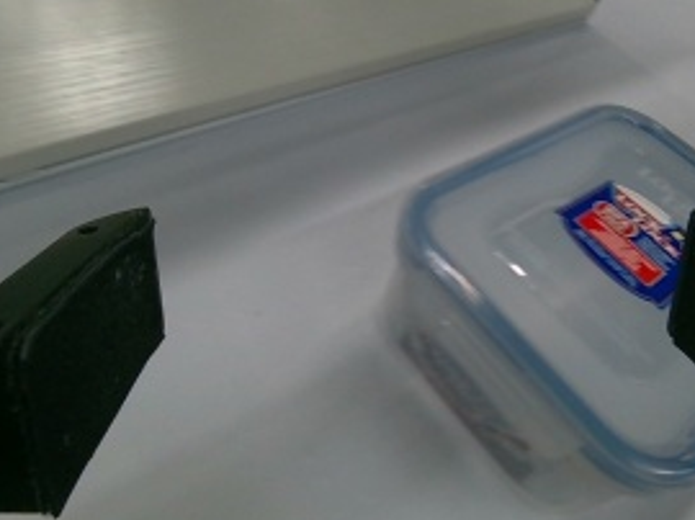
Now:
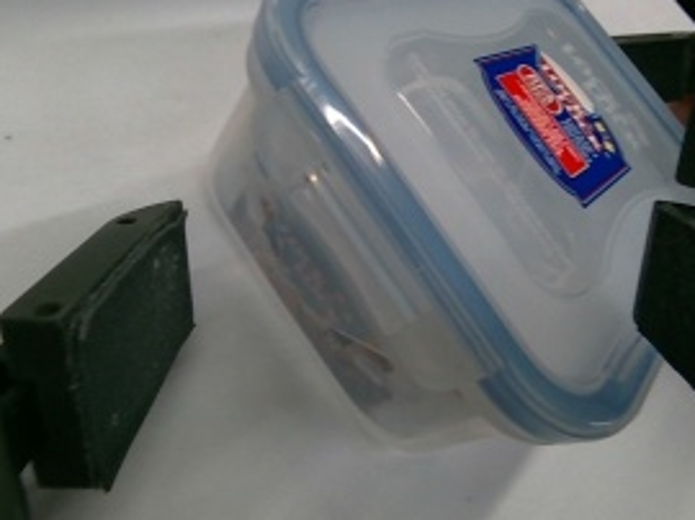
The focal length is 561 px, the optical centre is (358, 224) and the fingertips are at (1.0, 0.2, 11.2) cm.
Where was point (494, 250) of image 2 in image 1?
[580, 355]
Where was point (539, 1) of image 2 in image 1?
[617, 135]
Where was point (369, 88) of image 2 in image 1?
[475, 255]
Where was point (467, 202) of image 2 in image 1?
[554, 322]
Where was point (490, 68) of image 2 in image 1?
[569, 214]
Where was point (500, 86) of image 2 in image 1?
[578, 226]
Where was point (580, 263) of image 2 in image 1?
[656, 355]
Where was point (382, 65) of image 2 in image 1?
[483, 235]
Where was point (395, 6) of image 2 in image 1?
[496, 191]
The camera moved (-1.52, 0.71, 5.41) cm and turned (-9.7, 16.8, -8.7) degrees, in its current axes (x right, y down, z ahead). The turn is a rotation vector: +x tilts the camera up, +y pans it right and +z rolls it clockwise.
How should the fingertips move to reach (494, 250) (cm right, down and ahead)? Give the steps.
In image 1: (580, 355)
Lens distortion: small
Without the rotation = (580, 355) rotated by (9.7, -16.8, 8.7) degrees = (389, 270)
Disparity in x = 389 - 494 = -105 px
Pixels from centre = 389 - 358 = 31 px
Depth = (focal length · move right - pixels from centre · move ahead) / disparity = (561 · (-1.52) - 31 · 5.41) / (-105) = (-852.72 - 167.71) / (-105) = -1020.43 / (-105) = 9.7 cm
Right of the camera = (x - centre x) · depth / focal length = (494 - 358) · 9.7 / 561 = 2.4 cm
Down from the camera = (y - centre y) · depth / focal length = (250 - 224) · 9.7 / 561 = 0.4 cm
From the fingertips = (right, down, depth) - fingertips = (2.4, 0.4, 9.7) - (1.0, 0.2, 11.2) = (1.4, 0.2, -1.5) cm
Would closing now pinch that exact spot? yes
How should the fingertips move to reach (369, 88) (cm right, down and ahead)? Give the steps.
In image 1: (475, 255)
Lens distortion: small
Without the rotation = (475, 255) rotated by (9.7, -16.8, 8.7) degrees = (310, 164)
Disparity in y = 164 - 88 = 76 px
Pixels from centre = 164 - 224 = -60 px
Depth = (focal length · move down - pixels from centre · move ahead) / disparity = (561 · 0.71 - (-60) · 5.41) / 76 = (398.31 - (-324.6)) / 76 = 722.91 / 76 = 9.5 cm
Right of the camera = (x - centre x) · depth / focal length = (369 - 358) · 9.5 / 561 = 0.2 cm
Down from the camera = (y - centre y) · depth / focal length = (88 - 224) · 9.5 / 561 = -2.3 cm
From the fingertips = (right, down, depth) - fingertips = (0.2, -2.3, 9.5) - (1.0, 0.2, 11.2) = (-0.8, -2.5, -1.7) cm
Would closing now pinch that exact spot? no
